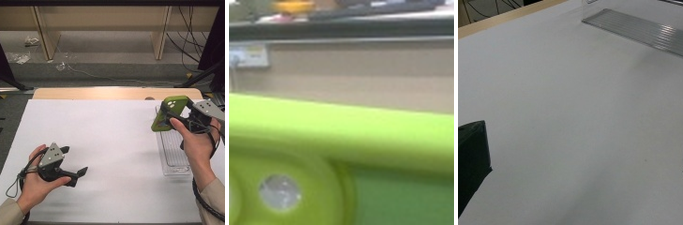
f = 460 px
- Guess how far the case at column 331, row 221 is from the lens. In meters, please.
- 0.07 m
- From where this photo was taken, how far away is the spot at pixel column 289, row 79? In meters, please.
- 1.69 m
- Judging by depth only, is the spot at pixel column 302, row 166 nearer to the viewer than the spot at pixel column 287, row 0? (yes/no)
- yes
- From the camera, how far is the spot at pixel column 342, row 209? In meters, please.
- 0.07 m
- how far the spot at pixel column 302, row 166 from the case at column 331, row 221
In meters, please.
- 0.01 m
